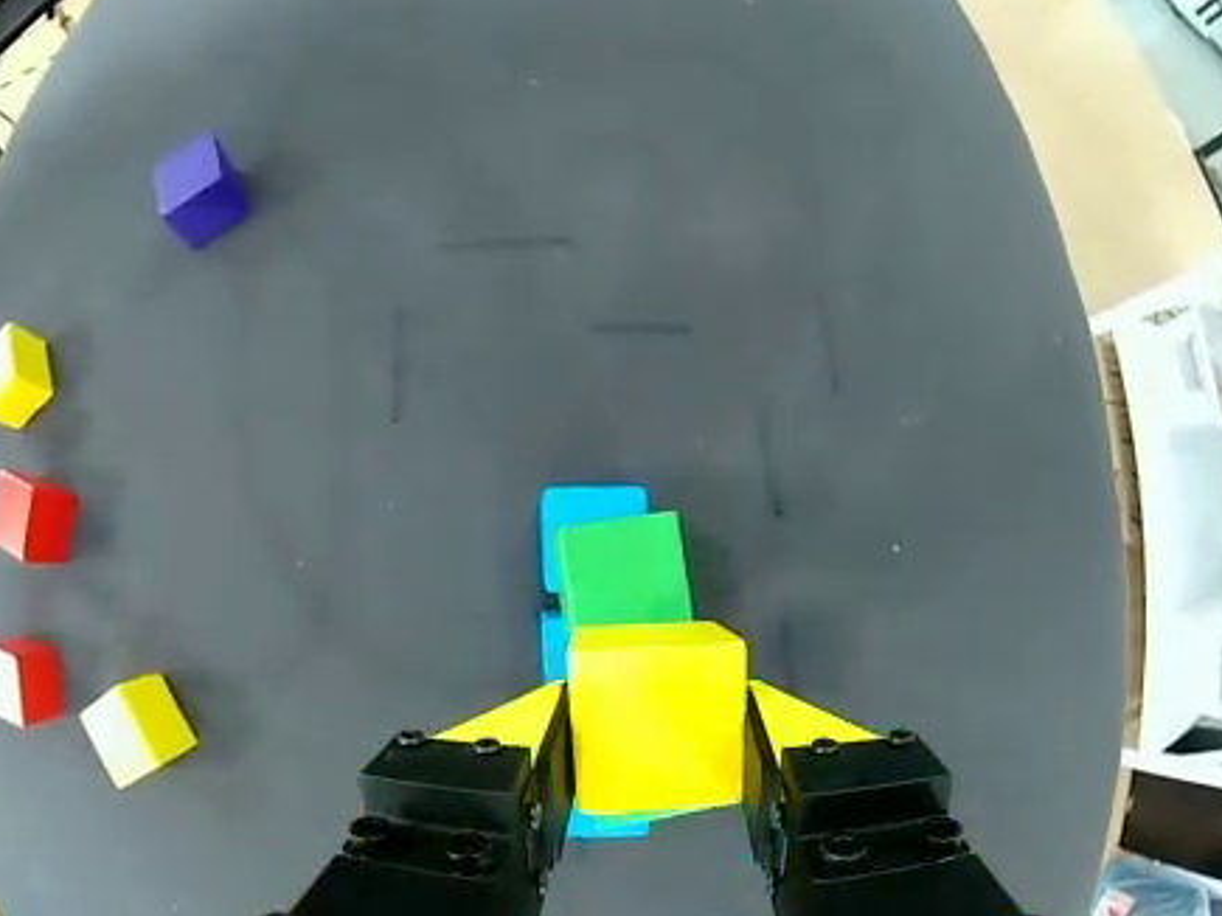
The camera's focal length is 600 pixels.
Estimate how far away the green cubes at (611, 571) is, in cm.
14.2
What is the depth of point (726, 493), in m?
0.209
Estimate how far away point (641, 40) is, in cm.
23.3
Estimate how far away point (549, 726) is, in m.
0.085
